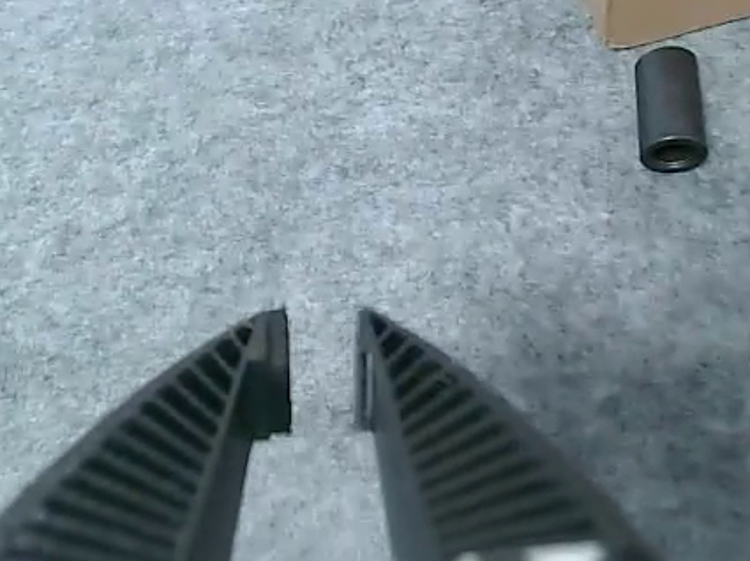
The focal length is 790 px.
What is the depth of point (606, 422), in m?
0.203
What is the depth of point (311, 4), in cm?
31.2
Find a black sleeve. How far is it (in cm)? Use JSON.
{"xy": [669, 108], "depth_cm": 22.9}
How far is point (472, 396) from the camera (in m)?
0.111
